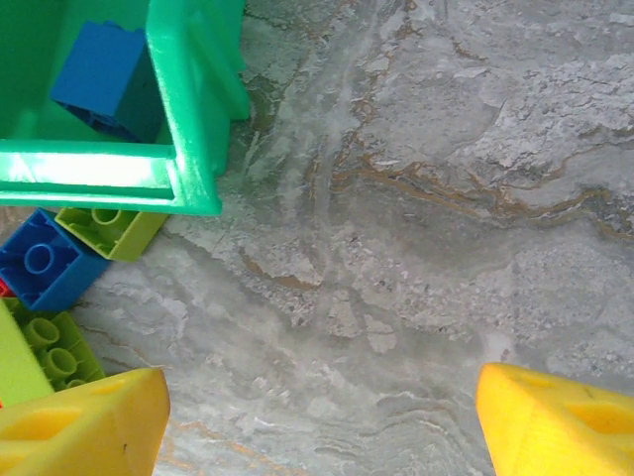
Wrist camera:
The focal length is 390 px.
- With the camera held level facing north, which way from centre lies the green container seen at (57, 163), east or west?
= west
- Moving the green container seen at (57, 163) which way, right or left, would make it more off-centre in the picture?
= left
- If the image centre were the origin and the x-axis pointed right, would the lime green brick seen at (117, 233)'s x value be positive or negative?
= negative
